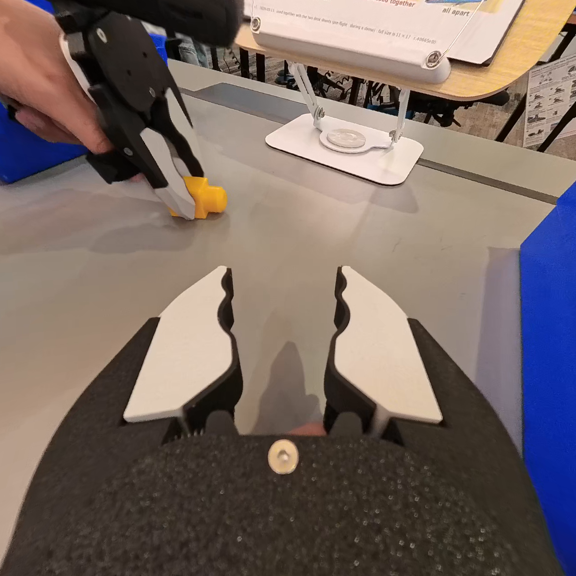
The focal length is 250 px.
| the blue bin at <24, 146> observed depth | 28.1cm |
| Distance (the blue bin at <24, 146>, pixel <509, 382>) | 52.9cm |
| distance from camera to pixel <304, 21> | 25.6cm |
